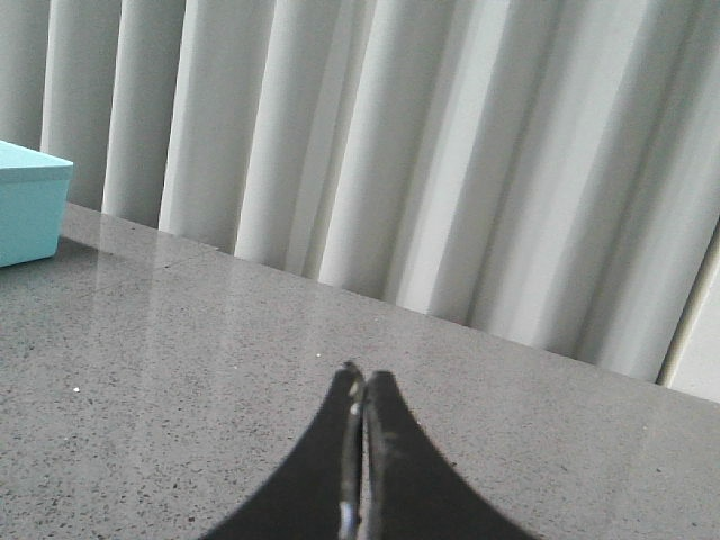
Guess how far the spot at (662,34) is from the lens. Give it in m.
Approximately 0.563 metres.
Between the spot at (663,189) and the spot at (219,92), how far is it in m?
Around 0.550 metres, point to point.
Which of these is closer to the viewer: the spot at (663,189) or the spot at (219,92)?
The spot at (663,189), I think.
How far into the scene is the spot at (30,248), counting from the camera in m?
The camera is 0.553 metres from the spot at (30,248).
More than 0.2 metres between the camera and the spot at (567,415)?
Yes
